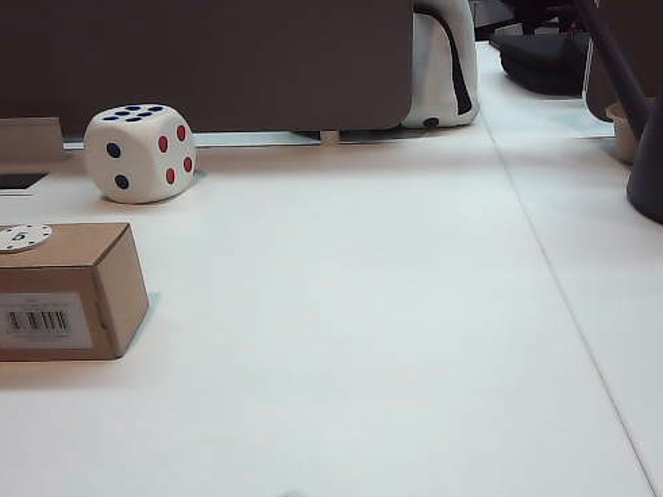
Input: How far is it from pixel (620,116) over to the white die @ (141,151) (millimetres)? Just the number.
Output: 496
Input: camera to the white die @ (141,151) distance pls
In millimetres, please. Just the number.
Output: 598
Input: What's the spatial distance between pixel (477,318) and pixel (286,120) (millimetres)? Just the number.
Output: 430
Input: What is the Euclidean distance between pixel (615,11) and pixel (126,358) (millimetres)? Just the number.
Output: 594
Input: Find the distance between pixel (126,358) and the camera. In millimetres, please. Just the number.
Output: 392
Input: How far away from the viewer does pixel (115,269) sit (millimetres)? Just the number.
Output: 390
